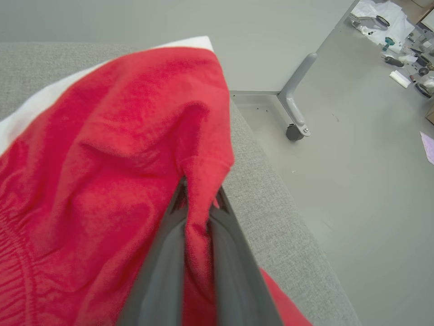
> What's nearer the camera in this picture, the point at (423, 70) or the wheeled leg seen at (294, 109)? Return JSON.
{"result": "wheeled leg seen at (294, 109)"}
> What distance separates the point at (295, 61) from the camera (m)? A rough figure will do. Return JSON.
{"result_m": 0.79}
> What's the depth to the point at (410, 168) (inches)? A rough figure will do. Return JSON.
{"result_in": 42}
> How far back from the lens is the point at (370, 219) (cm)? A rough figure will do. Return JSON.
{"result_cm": 83}
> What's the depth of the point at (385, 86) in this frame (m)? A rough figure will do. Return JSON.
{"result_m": 1.45}
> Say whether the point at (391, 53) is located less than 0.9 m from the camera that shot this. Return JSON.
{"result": false}
